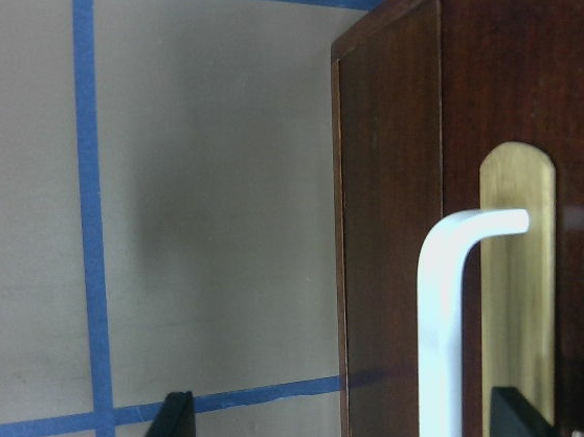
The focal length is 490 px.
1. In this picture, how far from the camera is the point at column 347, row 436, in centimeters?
30.3
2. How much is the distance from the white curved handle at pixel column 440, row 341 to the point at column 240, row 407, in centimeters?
18.5
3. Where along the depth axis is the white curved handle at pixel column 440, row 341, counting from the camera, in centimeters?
14.3
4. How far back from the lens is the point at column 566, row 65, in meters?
0.136
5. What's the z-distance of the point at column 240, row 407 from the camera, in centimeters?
29.2
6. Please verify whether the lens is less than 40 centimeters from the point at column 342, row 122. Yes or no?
yes
